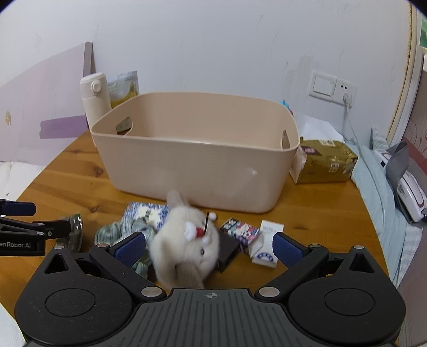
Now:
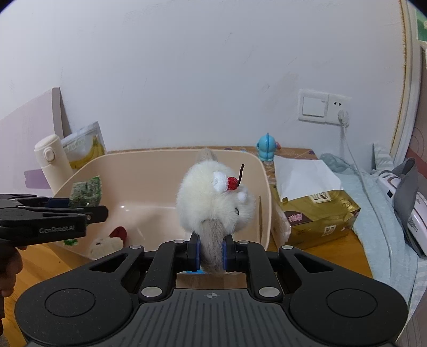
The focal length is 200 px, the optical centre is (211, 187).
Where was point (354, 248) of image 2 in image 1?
[353, 192]
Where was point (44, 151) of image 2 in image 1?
[92, 83]
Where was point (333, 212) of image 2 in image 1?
[337, 154]
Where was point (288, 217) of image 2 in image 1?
[304, 149]
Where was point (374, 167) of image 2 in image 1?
[371, 147]
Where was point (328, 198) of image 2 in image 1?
[333, 145]
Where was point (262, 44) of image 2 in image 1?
[286, 29]
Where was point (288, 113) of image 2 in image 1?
[301, 88]
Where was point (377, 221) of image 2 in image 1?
[371, 178]
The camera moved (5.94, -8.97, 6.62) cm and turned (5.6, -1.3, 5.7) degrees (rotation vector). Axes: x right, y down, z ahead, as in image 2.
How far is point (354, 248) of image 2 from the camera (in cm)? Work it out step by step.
Match in image 1: (353, 192)
Lens distortion: too large to triangulate
Depth ≈ 25.8 cm
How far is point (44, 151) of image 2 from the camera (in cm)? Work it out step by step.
Match in image 1: (92, 83)
Lens distortion: too large to triangulate
Depth ≈ 27.6 cm
